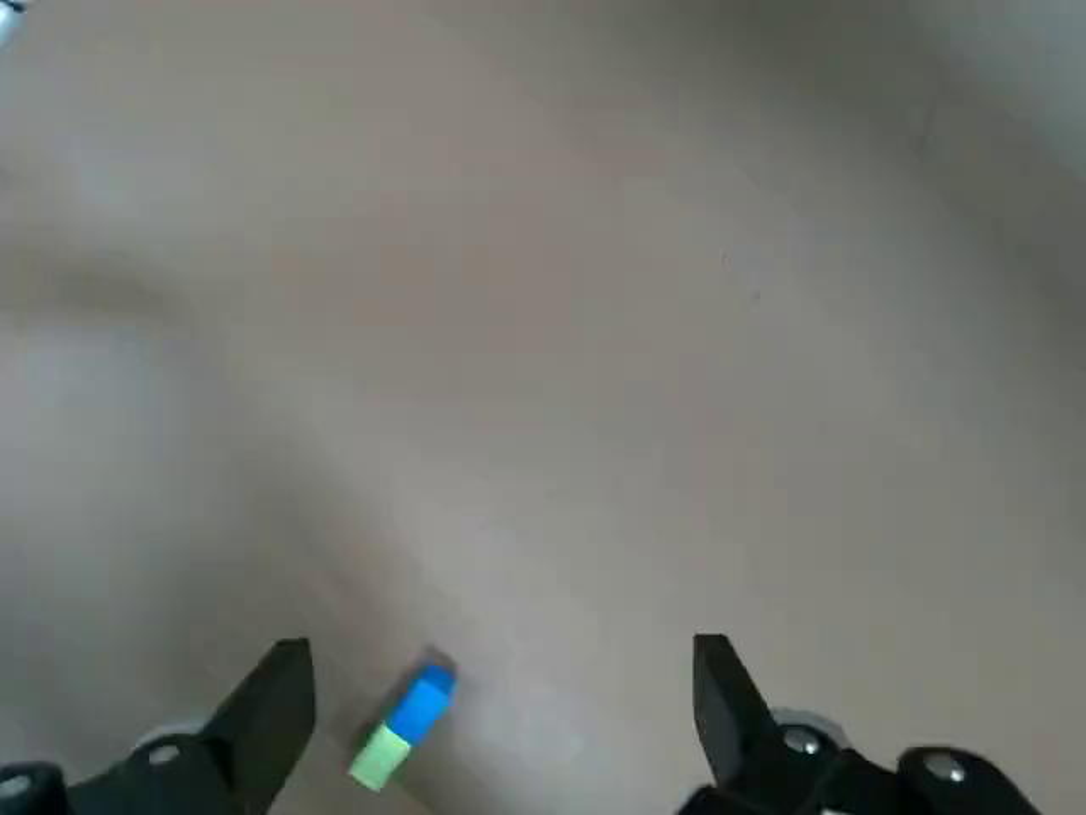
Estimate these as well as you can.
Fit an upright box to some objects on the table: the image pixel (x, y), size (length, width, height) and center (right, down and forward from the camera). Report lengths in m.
- blue and green block: [430, 695]; [0.080, 0.024, 0.026]; [-0.081, 0.184, 0.380] m

